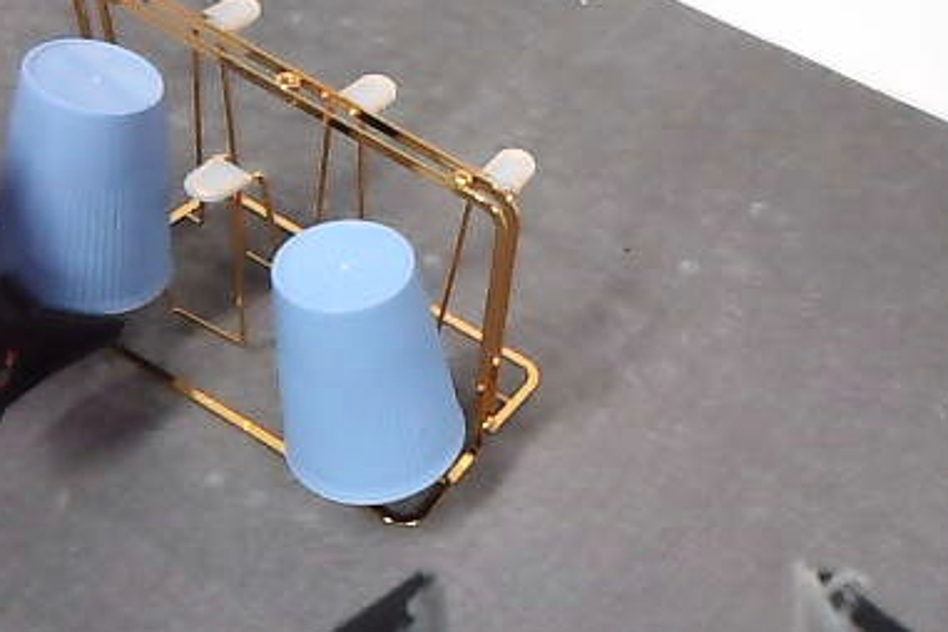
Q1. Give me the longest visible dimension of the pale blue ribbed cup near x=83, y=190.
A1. 11.3 cm

